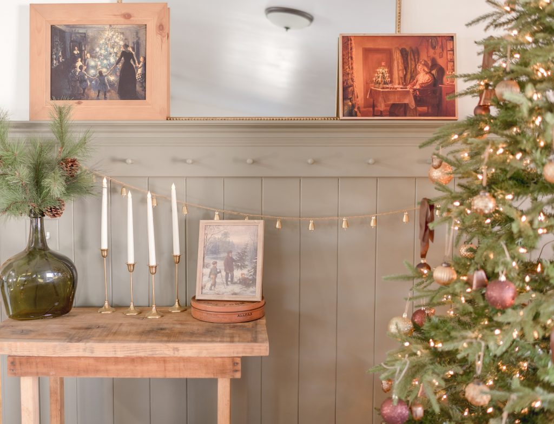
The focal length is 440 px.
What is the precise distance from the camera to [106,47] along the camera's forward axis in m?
1.55

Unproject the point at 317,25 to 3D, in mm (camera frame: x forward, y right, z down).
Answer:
(1571, 146, -666)

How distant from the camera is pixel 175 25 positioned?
1.57 metres

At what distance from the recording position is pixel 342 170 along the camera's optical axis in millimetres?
1574

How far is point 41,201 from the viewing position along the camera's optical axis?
136 cm

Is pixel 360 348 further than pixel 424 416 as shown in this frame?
Yes

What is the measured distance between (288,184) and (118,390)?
98 cm

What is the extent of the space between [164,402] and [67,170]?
896 mm

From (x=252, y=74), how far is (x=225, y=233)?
57 centimetres

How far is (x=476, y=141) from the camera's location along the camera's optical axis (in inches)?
39.6

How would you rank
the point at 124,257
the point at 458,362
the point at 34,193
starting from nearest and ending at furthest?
the point at 458,362
the point at 34,193
the point at 124,257

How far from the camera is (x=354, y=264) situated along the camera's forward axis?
1606 millimetres

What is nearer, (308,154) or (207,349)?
(207,349)

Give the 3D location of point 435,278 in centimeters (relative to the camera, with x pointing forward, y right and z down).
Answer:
(105, 38, 16)

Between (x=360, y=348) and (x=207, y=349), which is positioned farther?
(x=360, y=348)

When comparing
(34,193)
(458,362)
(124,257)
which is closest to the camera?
(458,362)

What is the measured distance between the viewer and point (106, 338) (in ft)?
4.10

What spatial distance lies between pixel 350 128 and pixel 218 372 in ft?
2.96

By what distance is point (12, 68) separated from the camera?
5.23ft

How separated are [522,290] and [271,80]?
1.03m

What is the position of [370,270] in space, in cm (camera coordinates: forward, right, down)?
(161, 34, 21)

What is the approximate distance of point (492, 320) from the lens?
1034 millimetres

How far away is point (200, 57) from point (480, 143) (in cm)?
100
